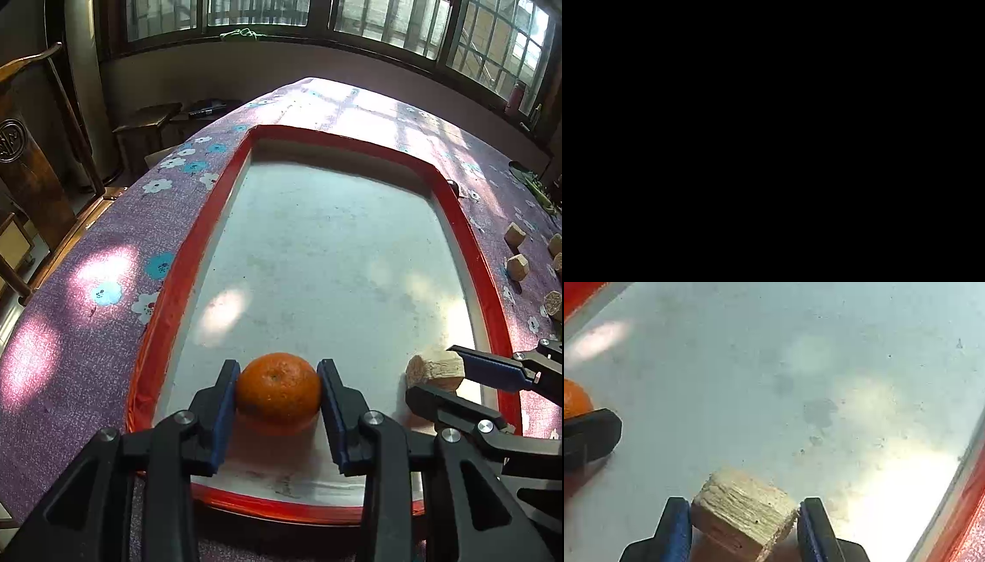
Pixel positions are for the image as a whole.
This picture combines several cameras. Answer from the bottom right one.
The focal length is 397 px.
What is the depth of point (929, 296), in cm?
17.9
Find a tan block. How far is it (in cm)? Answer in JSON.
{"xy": [744, 513], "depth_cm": 11.2}
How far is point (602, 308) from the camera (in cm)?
20.6
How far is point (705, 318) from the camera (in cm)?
19.0
